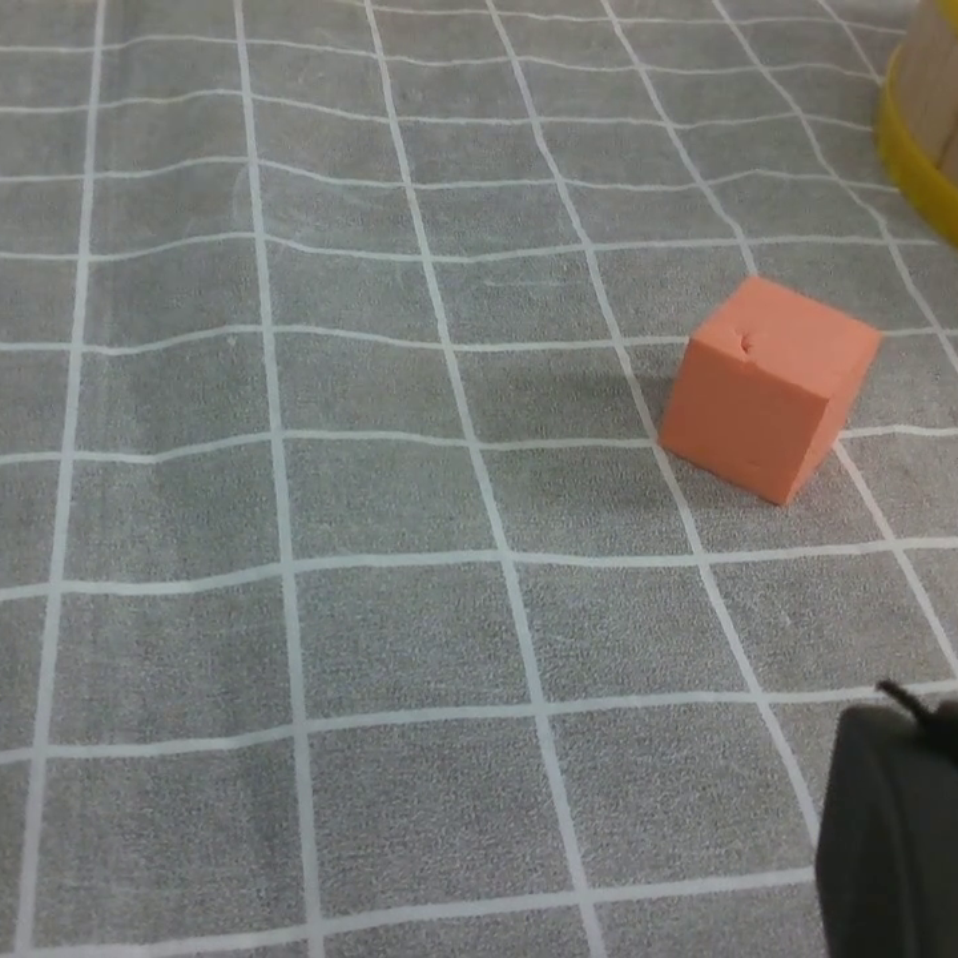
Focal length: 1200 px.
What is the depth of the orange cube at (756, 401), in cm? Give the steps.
Actual span ≈ 4.9 cm
Endpoints: (722, 477), (805, 297)
Span in pixels = sqrt((805 - 722)^2 + (477 - 297)^2) = 198 px
Depth = focal length * actual span / span in pixels = 1200 * 4.9 / 198 = 29.7 cm
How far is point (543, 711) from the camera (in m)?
0.243
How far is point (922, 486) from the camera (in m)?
0.304
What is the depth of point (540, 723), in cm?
24.2
